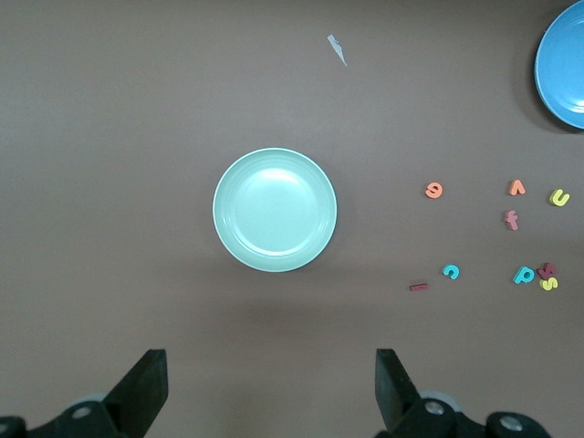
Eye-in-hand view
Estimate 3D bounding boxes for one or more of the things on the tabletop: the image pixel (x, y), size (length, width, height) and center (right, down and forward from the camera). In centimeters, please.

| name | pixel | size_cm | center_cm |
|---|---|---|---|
| mint green plate | [275, 210] | [19.3, 19.1, 2.2] | [-2.7, -1.3, 57.7] |

